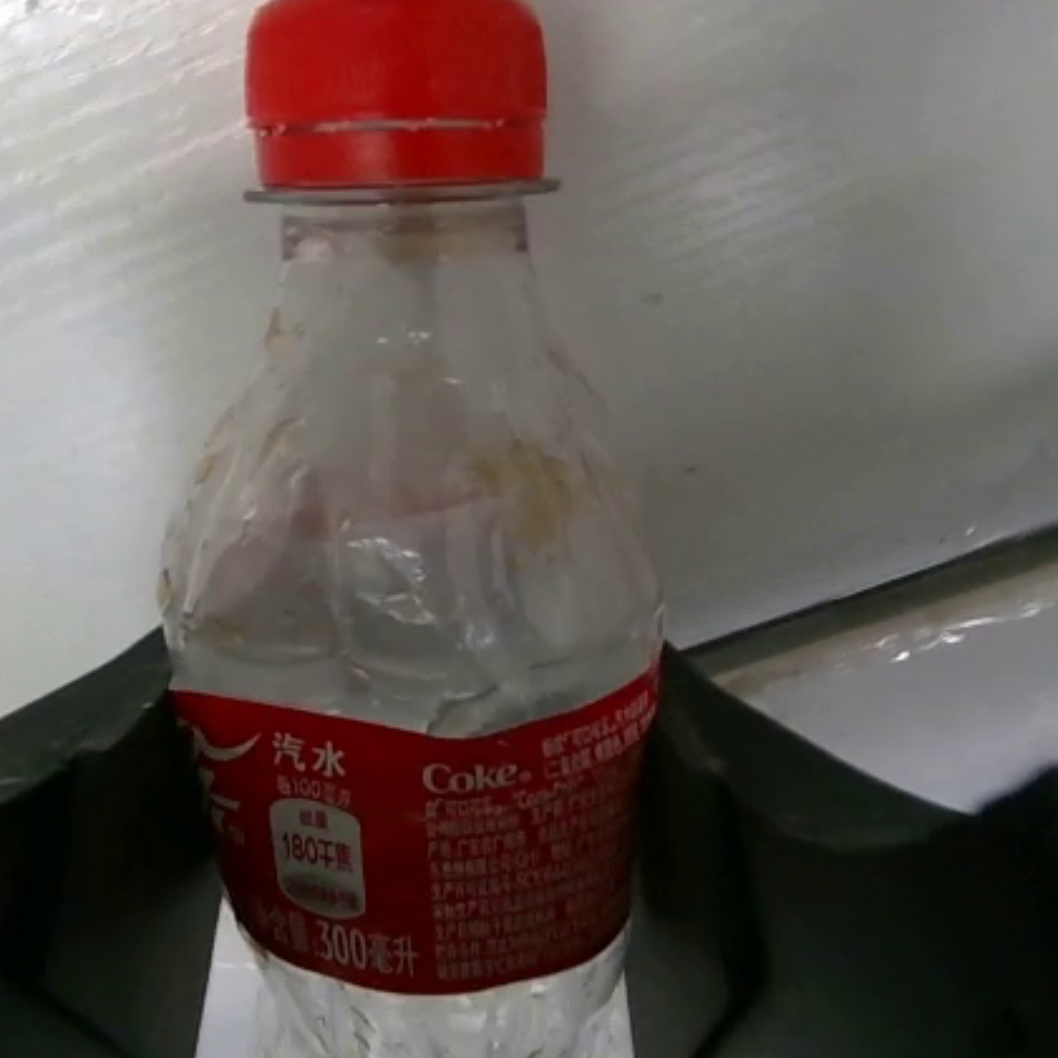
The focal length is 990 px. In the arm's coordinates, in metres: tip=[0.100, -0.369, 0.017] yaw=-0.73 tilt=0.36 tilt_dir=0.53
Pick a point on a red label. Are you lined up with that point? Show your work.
Red label: pixel (401, 862)
Where the gripper would land: (425, 618)
Error right in the image ≈ -0.006 m
Error up in the image ≈ 0.012 m (measured parallel to the ground, though from here the point appears below the landing spot)
Image right, in the arm's axes = (cos(yaw), sin(yaw)) = (cos(-0.73), sin(-0.73)) = (0.745, -0.667)
Image up, in the arm's axes = (-sin(yaw), cos(yaw)) = (0.667, 0.745)
Move = error right * image right + error up * image up = -0.006 * (0.745, -0.667) + 0.012 * (0.667, 0.745) = (0.004, 0.013) m
Goal = tip + move = (0.100, -0.369) + (0.004, 0.013) = (0.104, -0.356) m
Distance to move = sqrt(0.004^2 + 0.013^2) = 0.014 m
Lined up (within 0.02 m)? 0.014 < 0.02, so yes
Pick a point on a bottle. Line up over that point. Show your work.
Bottle: pixel (406, 588)
Where the gripper would land: (425, 618)
Error right in the image ≈ -0.004 m
Error up in the image ≈ 0.039 m
Image right, in the arm's axes = (cos(yaw), sin(yaw)) = (cos(-0.73), sin(-0.73)) = (0.745, -0.667)
Image up, in the arm's axes = (-sin(yaw), cos(yaw)) = (0.667, 0.745)
Move = error right * image right + error up * image up = -0.004 * (0.745, -0.667) + 0.039 * (0.667, 0.745) = (0.023, 0.032) m
Goal = tip + move = (0.100, -0.369) + (0.023, 0.032) = (0.123, -0.337) m
Distance to move = sqrt(0.023^2 + 0.032^2) = 0.039 m
Already lined up (within 0.02 m)? 0.039 >= 0.02, so no
